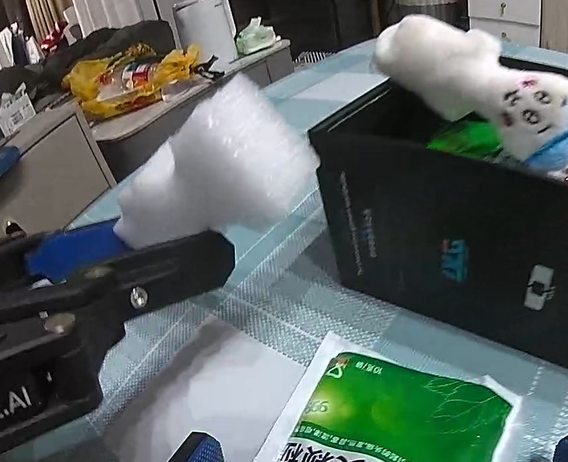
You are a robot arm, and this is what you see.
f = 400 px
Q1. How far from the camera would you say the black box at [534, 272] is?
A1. 10.0 cm

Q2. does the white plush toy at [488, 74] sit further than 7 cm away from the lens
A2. yes

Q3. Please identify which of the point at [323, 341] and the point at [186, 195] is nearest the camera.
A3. the point at [186, 195]

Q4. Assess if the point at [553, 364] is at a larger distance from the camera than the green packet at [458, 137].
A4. no

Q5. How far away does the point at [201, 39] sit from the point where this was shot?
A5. 99.7 cm

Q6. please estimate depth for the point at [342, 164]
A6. 12.8 cm

